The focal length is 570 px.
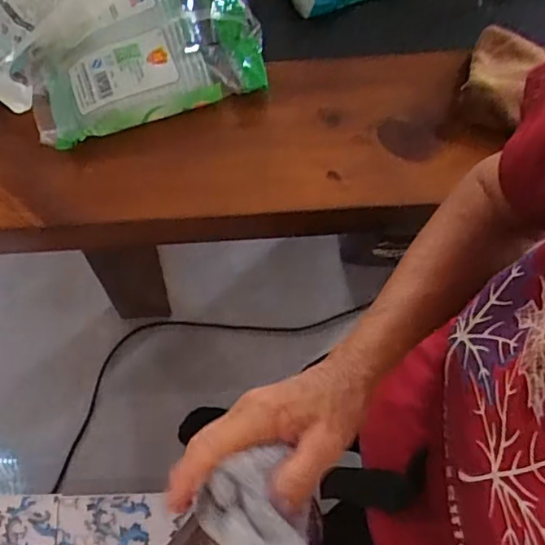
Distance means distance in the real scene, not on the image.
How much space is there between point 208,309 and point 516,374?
1011 millimetres

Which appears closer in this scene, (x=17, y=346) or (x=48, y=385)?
(x=48, y=385)

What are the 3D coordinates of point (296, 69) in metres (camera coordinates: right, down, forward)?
(0.024, -0.218, 0.634)

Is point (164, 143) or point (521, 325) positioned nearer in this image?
point (521, 325)

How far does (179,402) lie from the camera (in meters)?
1.26

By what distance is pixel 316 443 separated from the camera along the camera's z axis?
1.116 ft

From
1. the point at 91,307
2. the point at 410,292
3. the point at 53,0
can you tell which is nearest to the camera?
the point at 410,292

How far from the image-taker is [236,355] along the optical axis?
1.30 metres

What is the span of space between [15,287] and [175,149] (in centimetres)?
83.3

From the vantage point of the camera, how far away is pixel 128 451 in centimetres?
121.7

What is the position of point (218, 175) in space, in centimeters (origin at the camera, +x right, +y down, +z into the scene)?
(-5.8, -10.2, 60.3)

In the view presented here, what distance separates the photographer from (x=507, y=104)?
64.2 cm

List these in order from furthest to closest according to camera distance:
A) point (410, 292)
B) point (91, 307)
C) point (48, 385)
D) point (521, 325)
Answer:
point (91, 307), point (48, 385), point (410, 292), point (521, 325)

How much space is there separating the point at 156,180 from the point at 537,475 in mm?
430

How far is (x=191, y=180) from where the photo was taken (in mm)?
598

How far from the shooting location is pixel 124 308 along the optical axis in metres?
1.24

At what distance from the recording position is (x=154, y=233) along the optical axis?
61.1cm

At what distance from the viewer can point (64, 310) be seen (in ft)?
4.27

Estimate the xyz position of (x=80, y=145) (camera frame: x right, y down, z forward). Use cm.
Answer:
(-19.9, -13.2, 57.9)

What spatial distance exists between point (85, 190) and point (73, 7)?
18.3cm

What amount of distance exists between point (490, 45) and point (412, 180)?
0.19 metres

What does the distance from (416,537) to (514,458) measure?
179mm

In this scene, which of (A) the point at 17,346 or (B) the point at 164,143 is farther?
(A) the point at 17,346
